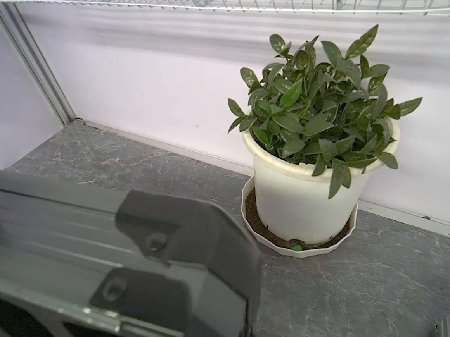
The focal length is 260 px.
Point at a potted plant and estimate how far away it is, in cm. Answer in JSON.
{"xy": [318, 128], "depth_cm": 21.5}
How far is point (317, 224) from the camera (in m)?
0.312
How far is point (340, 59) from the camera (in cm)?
22.3
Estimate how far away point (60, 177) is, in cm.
52.2
